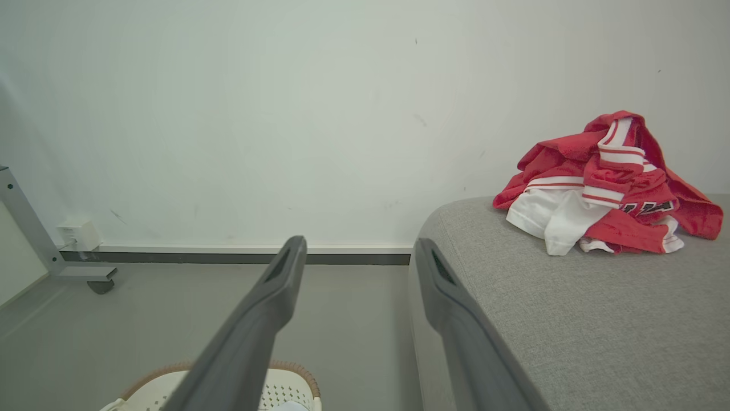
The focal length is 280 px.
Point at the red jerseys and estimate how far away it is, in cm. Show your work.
Location: (604, 182)
Edges: (551, 255), (664, 158)
Size in the image = √((664 − 551)² + (255 − 158)²) = 149 px
Real size ≈ 16.0 cm
Distance from the camera = focal length × real size / size in the image = 280 × 16.0 / 149 = 30.1 cm
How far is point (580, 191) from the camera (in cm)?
30.2
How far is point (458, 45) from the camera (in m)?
0.586
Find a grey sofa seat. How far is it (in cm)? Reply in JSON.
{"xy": [571, 331], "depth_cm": 24.1}
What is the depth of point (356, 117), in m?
0.670
